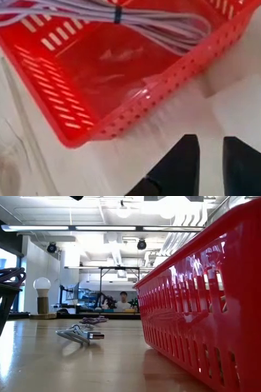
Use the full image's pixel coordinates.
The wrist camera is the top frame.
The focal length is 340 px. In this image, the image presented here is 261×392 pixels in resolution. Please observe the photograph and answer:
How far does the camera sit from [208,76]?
0.826ft

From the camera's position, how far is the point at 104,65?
0.277 m

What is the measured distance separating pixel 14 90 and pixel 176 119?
137 millimetres

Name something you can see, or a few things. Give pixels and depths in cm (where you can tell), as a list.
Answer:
- red basket (135,42): 27.7 cm
- pinkish-grey cable (93,5)

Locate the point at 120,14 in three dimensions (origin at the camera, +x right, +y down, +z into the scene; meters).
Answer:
(-0.006, -0.055, 0.229)

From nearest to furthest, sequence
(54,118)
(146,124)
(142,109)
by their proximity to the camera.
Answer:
(54,118), (142,109), (146,124)

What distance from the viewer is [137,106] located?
21.4 cm

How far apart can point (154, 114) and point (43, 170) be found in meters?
0.091

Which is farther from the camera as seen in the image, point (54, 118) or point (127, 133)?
point (127, 133)

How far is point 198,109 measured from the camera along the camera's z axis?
24.6 cm

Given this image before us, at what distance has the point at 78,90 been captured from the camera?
27.3 centimetres

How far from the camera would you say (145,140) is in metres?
0.248

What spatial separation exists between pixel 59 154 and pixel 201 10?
15.6 centimetres

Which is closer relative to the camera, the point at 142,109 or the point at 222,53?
the point at 142,109

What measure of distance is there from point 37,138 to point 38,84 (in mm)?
63

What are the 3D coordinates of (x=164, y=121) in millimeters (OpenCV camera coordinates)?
(26, 17, 249)

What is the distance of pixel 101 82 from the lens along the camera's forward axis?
0.272 metres

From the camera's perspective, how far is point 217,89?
24.7 centimetres
